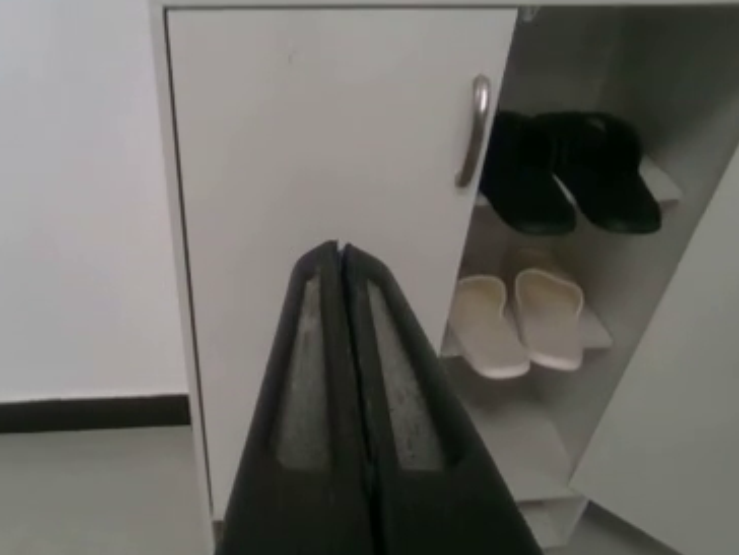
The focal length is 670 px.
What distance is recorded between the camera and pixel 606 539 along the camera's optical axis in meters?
1.08

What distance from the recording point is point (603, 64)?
874mm

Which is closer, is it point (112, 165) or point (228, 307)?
point (228, 307)

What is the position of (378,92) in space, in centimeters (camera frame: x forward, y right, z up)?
(51.2, 0.5, 13.9)

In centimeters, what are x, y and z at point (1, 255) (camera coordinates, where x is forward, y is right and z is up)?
(85.3, -50.3, 3.1)

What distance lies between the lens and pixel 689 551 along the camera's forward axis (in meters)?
0.89

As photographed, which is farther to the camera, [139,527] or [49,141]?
[139,527]

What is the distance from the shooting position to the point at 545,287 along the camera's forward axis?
0.89 metres

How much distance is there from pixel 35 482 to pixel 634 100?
3.296 ft

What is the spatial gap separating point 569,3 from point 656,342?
41.5 cm

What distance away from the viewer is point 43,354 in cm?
96.8

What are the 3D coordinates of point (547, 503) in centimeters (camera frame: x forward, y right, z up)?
(104.9, 26.8, -34.6)

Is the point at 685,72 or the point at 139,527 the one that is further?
the point at 139,527

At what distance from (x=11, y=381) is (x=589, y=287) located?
0.87m

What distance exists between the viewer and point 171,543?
959mm

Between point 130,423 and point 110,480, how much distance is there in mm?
101

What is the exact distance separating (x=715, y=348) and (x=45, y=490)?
939 millimetres

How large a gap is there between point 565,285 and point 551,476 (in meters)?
0.28

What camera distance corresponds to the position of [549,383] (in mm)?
1036

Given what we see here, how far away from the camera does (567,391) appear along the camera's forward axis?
98.8 centimetres

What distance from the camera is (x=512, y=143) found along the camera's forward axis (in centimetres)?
74.7

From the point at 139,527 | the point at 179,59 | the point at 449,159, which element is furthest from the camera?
the point at 139,527

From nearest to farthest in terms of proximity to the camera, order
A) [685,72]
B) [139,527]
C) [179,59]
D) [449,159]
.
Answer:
[179,59], [449,159], [685,72], [139,527]
